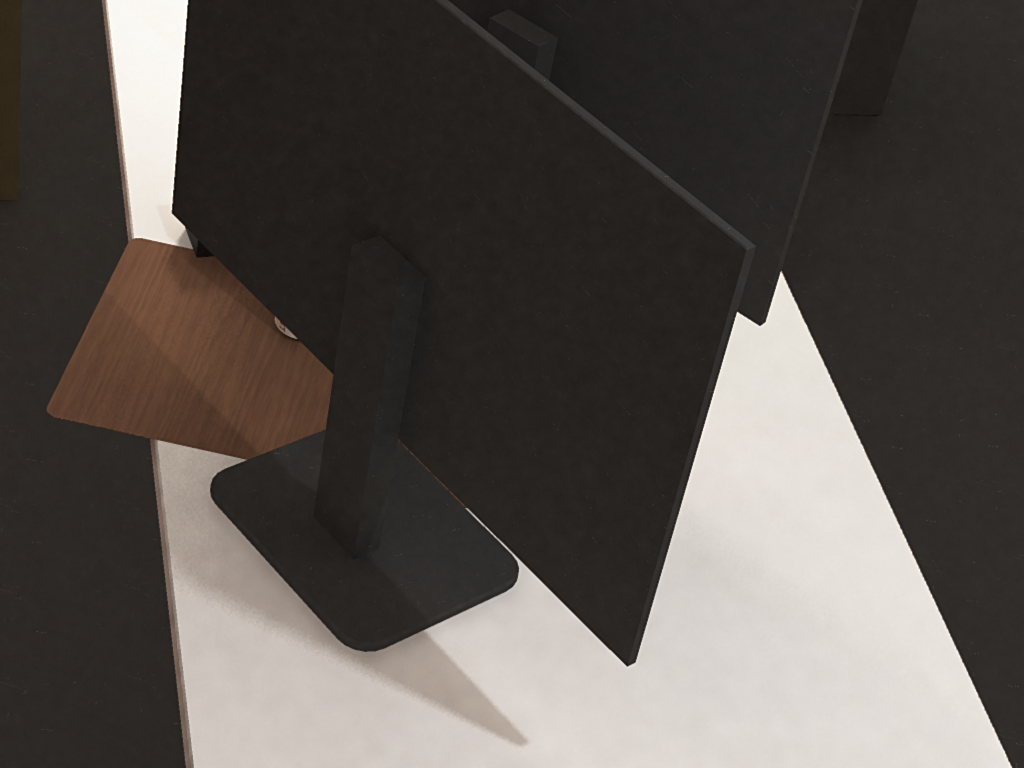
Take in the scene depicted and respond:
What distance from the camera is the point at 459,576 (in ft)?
5.584

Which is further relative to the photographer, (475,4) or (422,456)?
(475,4)

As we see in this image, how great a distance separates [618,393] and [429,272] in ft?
0.653

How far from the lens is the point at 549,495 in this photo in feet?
4.946

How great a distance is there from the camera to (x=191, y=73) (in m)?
1.712

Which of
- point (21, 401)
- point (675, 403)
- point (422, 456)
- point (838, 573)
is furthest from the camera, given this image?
point (21, 401)

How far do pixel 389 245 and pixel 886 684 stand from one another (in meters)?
0.525

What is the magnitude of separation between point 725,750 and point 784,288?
59.7 cm

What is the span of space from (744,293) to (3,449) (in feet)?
4.451

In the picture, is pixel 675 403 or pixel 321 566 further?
pixel 321 566

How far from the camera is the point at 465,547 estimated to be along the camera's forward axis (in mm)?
1728

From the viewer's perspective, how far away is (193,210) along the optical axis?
5.836ft

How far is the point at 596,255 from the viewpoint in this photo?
1.383 meters

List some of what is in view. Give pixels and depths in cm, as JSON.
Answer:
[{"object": "monitor", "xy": [452, 313], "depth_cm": 153.1}]

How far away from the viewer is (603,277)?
1.384 meters

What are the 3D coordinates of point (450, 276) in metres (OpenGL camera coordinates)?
(-0.043, 0.075, -1.518)

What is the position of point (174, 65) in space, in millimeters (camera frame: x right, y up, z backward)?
(-342, 323, -2209)

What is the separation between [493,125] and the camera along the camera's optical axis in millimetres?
1425
